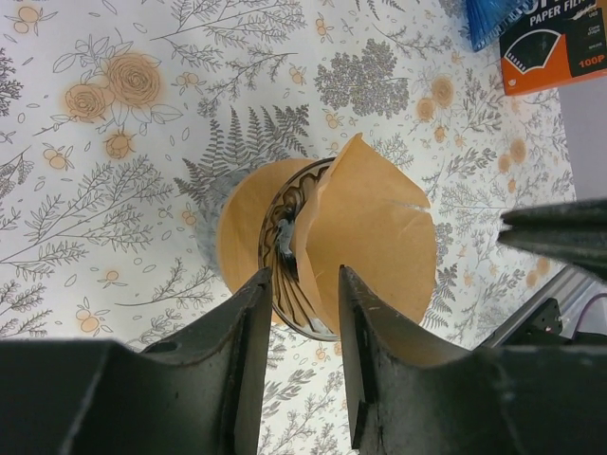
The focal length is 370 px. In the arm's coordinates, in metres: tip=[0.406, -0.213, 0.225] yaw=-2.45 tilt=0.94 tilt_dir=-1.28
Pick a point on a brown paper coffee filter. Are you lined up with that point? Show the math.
Brown paper coffee filter: pixel (363, 222)
Spot straight below the gripper: (228, 255)
Error right in the image ≈ 0.044 m
Error up in the image ≈ 0.022 m
Image right, in the arm's axes = (cos(yaw), sin(yaw)) = (cos(-2.45), sin(-2.45)) = (-0.770, -0.638)
Image up, in the arm's axes = (-sin(yaw), cos(yaw)) = (0.638, -0.770)
Move = error right × image right + error up × image up = 0.044 × (-0.770, -0.638) + 0.022 × (0.638, -0.770) = (-0.020, -0.045) m
Target = tip + move = (0.406, -0.213) + (-0.020, -0.045) = (0.386, -0.258) m
Distance to move = √((-0.020)² + (-0.045)²) = 0.049 m
Lined up (within 0.02 m)? 0.049 ≥ 0.02, so no
